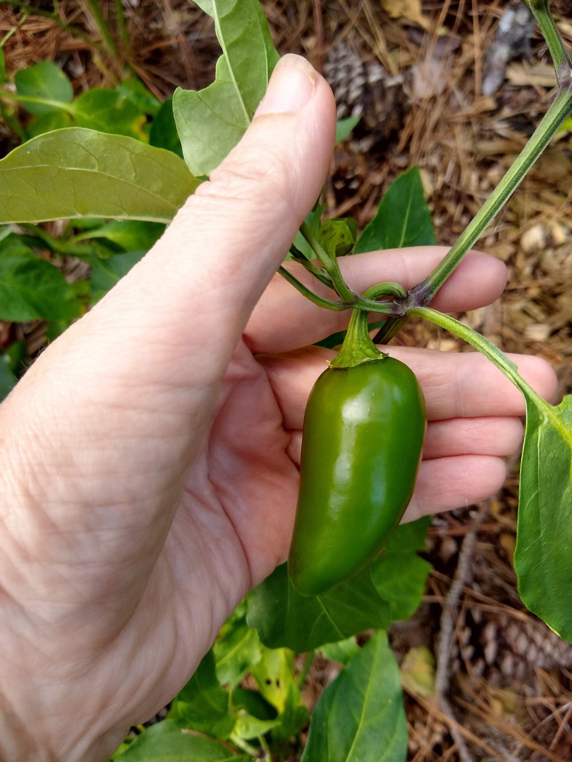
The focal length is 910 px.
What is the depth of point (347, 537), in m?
0.255
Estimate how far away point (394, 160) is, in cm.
41.2
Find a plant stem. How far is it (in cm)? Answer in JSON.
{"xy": [480, 347], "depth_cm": 25.1}
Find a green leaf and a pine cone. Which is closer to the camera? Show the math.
Green leaf: pixel (313, 611), depth ≈ 31.3 cm
Pine cone: pixel (367, 98), depth ≈ 41.2 cm
Compare the depths: 31.3 < 41.2
Answer: green leaf
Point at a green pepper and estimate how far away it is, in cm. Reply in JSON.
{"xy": [354, 461], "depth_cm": 25.0}
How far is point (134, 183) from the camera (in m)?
0.237
